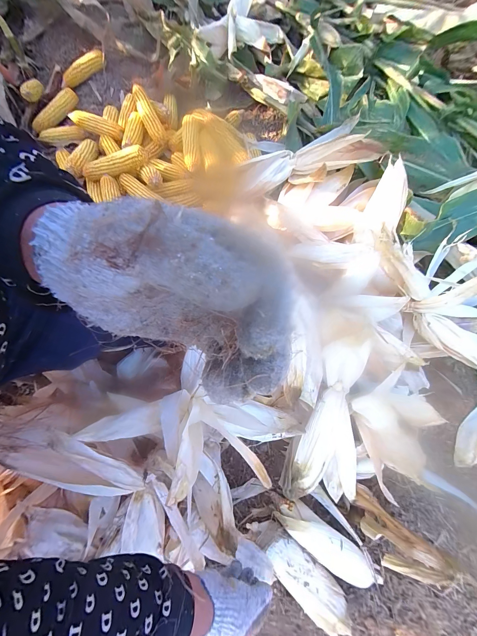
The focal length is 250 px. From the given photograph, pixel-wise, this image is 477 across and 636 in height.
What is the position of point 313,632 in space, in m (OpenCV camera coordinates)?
(0.152, 0.638, 0.507)

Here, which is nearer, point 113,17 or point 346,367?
point 346,367

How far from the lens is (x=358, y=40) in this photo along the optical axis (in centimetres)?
73.3

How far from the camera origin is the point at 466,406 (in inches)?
22.38

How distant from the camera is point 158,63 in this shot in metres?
1.006

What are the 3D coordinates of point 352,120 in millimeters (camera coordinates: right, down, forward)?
(307, -533, 675)

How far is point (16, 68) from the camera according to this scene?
1.013 m

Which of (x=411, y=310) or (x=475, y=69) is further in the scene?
(x=475, y=69)

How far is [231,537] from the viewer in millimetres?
468

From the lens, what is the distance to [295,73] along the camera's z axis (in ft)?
2.689

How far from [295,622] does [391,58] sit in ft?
4.609

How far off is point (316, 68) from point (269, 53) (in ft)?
0.771

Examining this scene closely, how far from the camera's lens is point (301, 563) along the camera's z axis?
49.0 cm

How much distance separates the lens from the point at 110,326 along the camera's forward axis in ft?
0.518

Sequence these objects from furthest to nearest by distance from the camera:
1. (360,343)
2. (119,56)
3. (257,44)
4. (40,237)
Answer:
1. (119,56)
2. (257,44)
3. (360,343)
4. (40,237)

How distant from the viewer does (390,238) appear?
1.471 feet

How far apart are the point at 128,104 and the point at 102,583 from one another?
125.4 centimetres

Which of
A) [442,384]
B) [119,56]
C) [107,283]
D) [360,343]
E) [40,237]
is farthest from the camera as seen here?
[119,56]

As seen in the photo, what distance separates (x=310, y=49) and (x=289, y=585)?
1377 mm

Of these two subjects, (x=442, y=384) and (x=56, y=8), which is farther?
(x=56, y=8)

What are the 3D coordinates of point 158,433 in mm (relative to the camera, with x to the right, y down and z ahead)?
(-145, 211, 455)

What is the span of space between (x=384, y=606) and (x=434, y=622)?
0.097m

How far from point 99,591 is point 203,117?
43.75 inches
